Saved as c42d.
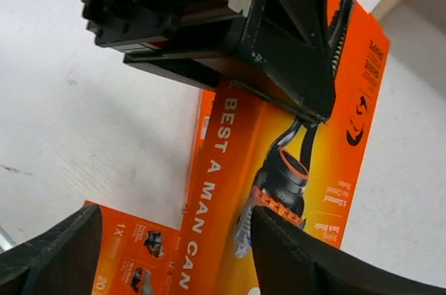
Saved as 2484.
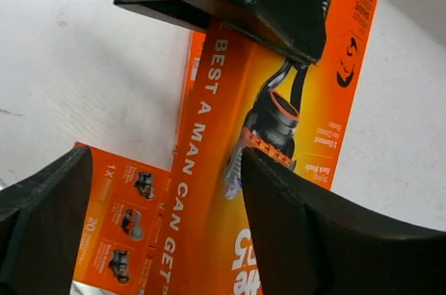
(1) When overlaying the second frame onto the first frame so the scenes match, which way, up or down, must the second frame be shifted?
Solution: down
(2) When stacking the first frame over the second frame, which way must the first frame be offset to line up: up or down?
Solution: up
